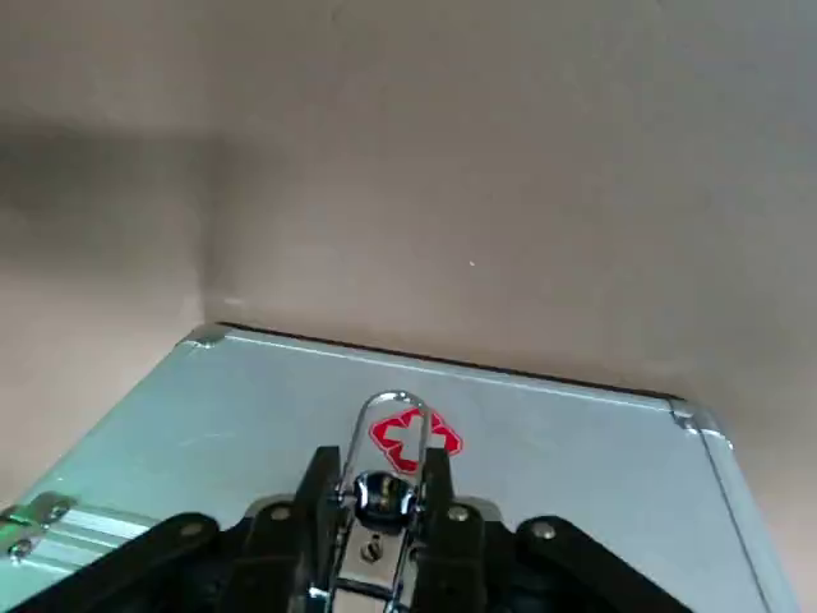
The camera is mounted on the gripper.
Would the tool's pointing direction hit within 20 mm of the red cross seen at x=414, y=438?
Yes
The red cross seen at x=414, y=438: still ahead of the fingertips after they advance 10 mm in the direction they face?
Yes
